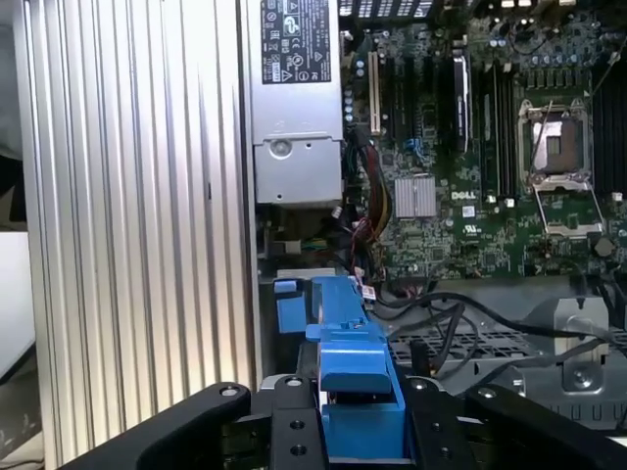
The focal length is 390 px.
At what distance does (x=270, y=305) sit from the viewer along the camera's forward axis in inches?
12.10

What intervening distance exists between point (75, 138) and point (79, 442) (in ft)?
1.262

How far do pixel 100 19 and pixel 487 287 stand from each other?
22.00 inches

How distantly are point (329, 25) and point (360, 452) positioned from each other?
0.940ft

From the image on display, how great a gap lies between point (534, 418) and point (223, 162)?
432mm

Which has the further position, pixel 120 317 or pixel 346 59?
pixel 120 317

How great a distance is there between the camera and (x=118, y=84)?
0.464m

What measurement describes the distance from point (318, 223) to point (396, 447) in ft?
0.994

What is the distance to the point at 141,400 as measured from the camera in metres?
0.482

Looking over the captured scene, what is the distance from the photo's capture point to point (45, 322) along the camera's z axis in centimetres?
49.1

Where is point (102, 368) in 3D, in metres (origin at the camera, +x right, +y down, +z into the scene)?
(-0.267, 0.163, 0.488)

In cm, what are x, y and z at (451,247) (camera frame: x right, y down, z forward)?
(15.7, 0.8, 44.2)

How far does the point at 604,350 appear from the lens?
0.352 meters

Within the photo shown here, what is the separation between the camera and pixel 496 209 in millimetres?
429

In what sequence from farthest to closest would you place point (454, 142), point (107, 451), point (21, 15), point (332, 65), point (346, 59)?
point (21, 15)
point (346, 59)
point (454, 142)
point (332, 65)
point (107, 451)

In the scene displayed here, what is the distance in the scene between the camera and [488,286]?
45.0 centimetres

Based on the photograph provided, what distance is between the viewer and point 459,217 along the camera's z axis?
440mm

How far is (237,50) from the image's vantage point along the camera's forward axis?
289 millimetres

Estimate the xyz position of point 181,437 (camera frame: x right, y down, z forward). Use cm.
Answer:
(-3.1, 4.6, 9.0)

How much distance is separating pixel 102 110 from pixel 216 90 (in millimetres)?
144

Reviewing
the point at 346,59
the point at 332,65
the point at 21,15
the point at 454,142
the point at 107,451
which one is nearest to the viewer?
the point at 107,451

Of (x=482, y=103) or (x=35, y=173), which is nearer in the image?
(x=482, y=103)

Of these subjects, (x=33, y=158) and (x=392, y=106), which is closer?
(x=392, y=106)
